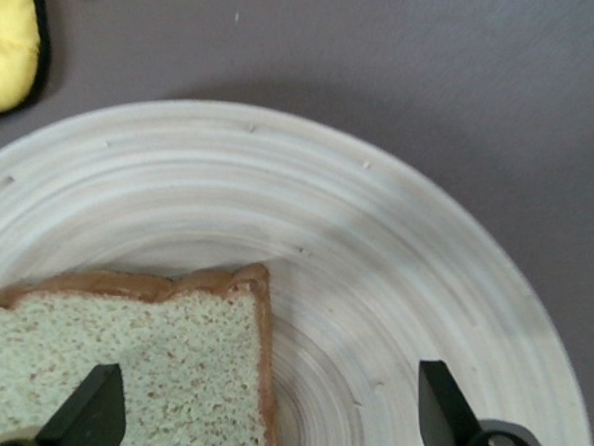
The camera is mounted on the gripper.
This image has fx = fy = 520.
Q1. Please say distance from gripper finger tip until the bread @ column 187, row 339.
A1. Something like 4.6 cm.

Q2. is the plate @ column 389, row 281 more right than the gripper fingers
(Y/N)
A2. Y

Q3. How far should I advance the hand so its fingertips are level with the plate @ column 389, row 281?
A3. 2.8 cm in the pointing direction.

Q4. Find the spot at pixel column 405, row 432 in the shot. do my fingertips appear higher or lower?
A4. The fingertips are higher in the shot.

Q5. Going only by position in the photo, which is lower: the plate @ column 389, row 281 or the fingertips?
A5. In the photo, the fingertips appear lower than the plate @ column 389, row 281.

